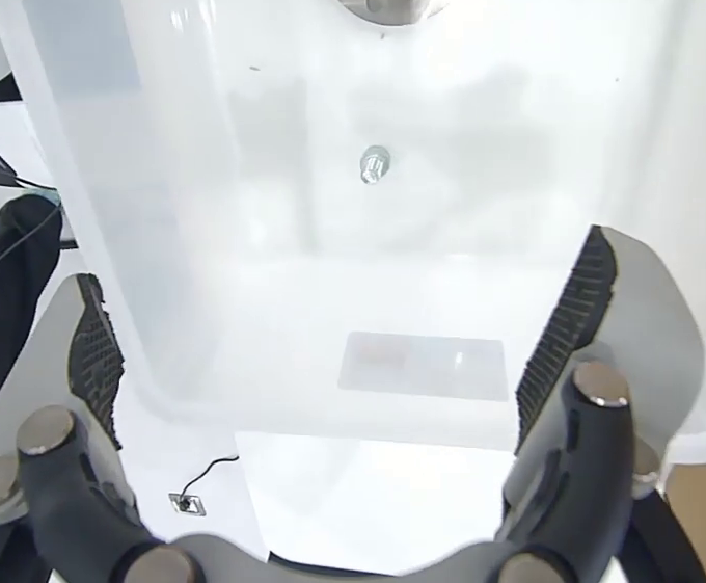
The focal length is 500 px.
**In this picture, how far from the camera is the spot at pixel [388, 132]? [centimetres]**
20.4

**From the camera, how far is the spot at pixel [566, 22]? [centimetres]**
17.0

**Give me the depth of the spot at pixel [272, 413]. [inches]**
6.9

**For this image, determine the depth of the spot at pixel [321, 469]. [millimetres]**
354

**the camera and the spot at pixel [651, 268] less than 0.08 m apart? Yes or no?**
no

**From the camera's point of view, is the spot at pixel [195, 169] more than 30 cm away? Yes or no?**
no

